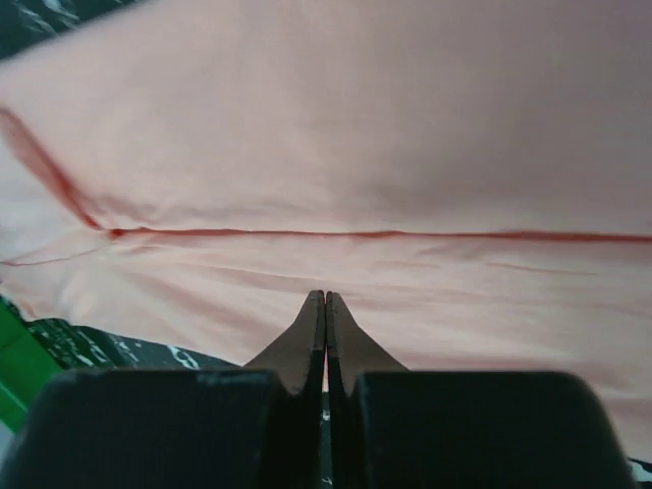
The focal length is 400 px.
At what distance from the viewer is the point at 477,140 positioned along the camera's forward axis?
0.467ft

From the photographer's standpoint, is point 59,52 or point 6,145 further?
point 6,145

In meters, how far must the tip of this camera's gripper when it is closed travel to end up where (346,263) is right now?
0.053

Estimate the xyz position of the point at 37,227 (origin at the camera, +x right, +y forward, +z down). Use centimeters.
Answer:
(-25.0, 33.7, -1.8)

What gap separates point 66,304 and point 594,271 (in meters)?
0.451

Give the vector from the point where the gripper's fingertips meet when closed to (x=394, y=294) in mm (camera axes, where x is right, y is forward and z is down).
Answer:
(33, 47, 3)

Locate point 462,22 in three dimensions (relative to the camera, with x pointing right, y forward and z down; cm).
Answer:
(4.2, 12.6, -7.2)

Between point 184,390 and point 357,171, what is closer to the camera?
point 184,390

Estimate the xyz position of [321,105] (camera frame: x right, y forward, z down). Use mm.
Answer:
(-4, 162, -58)

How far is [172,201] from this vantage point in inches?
9.40

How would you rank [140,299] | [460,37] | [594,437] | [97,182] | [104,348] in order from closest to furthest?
[594,437] < [460,37] < [97,182] < [140,299] < [104,348]

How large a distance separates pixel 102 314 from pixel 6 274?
5.63 inches

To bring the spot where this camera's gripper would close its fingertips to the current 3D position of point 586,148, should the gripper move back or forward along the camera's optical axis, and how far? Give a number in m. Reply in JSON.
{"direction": "back", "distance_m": 0.021}

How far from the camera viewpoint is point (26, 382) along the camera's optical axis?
499mm

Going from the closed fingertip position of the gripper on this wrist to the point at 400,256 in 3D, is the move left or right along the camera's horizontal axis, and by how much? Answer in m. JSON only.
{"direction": "right", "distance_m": 0.034}

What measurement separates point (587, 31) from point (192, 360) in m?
0.342

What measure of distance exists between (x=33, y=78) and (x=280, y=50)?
18.0cm

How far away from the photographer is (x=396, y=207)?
171mm

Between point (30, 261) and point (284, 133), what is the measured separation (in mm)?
345

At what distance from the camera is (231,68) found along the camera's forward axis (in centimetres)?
17.2

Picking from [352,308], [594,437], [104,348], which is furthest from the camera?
[104,348]

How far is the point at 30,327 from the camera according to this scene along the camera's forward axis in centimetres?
50.8

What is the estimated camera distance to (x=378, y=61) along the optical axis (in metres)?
0.144

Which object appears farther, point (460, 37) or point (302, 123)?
point (302, 123)

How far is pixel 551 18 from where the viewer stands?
11.5cm

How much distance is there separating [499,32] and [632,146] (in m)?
0.054

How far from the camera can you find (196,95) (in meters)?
0.189
